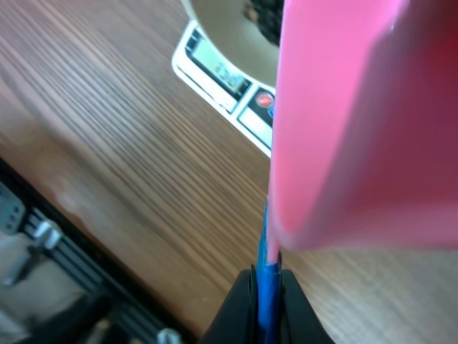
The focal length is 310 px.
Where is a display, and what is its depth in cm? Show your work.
Pixel: (220, 72)
Opposite edges: (196, 45), (241, 85)
Size in the image = √((241 - 196)² + (85 - 45)²) = 60 px
True size ≈ 5.2 cm
Distance = focal length · true size / size in the image = 310 · 5.2 / 60 = 26.9 cm
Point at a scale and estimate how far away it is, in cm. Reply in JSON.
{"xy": [239, 98], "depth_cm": 26.8}
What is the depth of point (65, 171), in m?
0.376
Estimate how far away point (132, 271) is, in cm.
39.8
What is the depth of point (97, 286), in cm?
39.5
